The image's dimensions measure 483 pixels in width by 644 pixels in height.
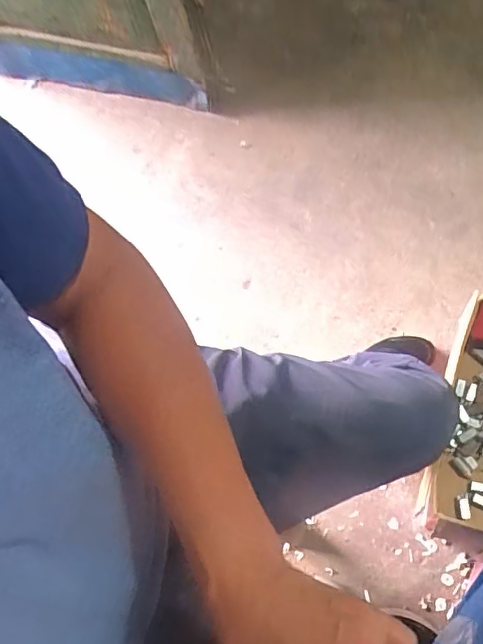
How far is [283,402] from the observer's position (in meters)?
0.481

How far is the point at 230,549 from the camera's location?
1.002 ft

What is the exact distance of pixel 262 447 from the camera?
1.501ft

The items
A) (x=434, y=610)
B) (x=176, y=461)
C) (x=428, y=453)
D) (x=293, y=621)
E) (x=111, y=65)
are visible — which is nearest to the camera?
(x=293, y=621)

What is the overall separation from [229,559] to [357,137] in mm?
1099

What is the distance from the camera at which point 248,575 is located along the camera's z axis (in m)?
0.296

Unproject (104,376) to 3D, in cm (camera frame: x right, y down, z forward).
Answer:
(-8.0, 3.7, 35.5)

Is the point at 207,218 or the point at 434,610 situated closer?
the point at 434,610

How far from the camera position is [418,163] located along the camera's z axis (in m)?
1.264

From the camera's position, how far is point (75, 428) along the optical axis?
35.9 centimetres

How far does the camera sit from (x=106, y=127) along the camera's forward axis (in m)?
1.368

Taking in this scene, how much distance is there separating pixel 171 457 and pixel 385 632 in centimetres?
16.3

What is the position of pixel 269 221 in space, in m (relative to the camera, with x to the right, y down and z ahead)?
(0.068, -0.189, 1.205)

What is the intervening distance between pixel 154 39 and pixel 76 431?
1.044 meters

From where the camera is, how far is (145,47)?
124.8 cm

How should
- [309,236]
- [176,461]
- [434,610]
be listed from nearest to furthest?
[176,461] < [434,610] < [309,236]

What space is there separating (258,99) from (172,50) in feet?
1.009

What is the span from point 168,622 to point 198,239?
0.871 metres

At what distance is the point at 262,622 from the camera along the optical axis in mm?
277

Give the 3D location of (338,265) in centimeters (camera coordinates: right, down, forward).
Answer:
(19.9, -9.9, 113.0)

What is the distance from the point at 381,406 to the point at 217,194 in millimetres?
785

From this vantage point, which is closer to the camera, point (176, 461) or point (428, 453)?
point (176, 461)

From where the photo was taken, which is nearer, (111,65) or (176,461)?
(176,461)
